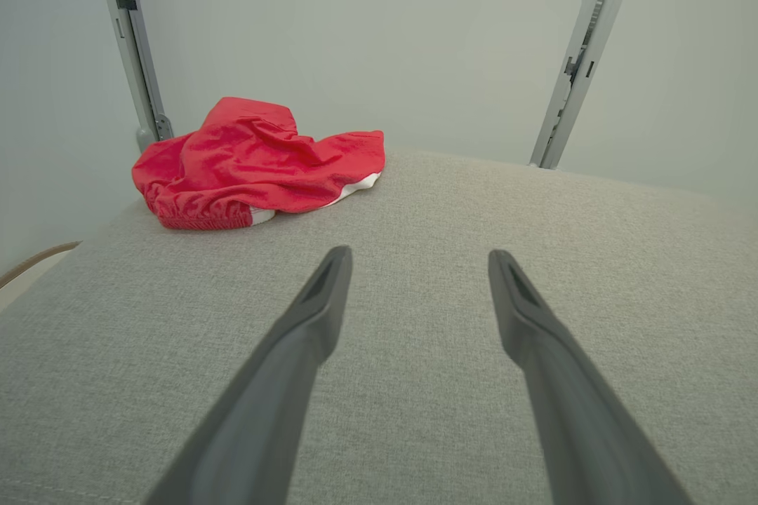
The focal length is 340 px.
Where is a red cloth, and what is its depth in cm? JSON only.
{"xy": [238, 165], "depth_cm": 32.3}
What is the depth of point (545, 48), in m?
0.76
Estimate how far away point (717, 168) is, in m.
0.88
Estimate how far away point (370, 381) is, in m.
0.21
